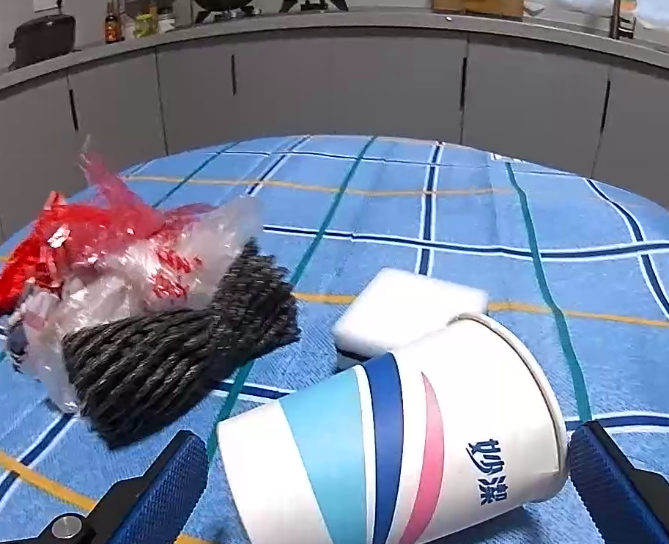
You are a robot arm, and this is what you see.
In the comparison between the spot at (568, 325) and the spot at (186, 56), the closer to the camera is the spot at (568, 325).
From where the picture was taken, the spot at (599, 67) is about 40.9 inches away.
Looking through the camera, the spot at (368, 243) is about 12.4 inches away.
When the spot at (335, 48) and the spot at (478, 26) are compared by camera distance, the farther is the spot at (335, 48).
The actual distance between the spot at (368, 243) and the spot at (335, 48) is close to 49.4 inches.
